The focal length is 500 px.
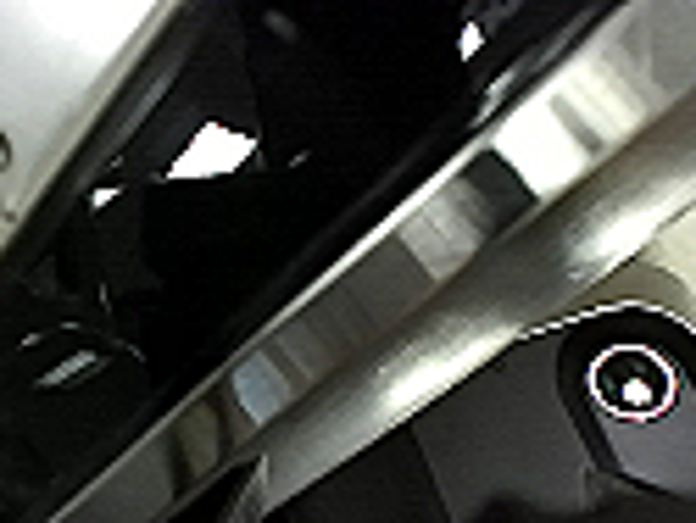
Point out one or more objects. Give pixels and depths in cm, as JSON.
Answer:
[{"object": "dishwasher", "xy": [453, 303], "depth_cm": 14.7}]

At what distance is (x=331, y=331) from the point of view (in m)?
0.150

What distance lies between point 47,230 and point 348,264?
0.298 feet

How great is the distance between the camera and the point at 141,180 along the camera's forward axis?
0.473ft

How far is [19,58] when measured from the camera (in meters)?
0.120

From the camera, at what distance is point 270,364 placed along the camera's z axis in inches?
6.23

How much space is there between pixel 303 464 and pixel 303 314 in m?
0.069

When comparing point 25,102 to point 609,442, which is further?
point 609,442

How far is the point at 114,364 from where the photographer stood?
18.6 centimetres

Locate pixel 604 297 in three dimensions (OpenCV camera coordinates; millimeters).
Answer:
(194, 27, 377)

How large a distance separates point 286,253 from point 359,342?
35mm

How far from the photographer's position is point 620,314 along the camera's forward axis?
0.365 metres

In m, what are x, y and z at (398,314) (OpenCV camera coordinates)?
(0.015, 0.015, 0.146)

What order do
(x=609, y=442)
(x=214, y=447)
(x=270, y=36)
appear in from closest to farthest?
1. (x=270, y=36)
2. (x=214, y=447)
3. (x=609, y=442)

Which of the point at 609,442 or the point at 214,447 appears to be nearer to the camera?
the point at 214,447

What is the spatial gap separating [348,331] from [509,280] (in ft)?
0.163

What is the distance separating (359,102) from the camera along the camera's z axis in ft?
0.430

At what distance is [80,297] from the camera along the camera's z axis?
0.170 metres
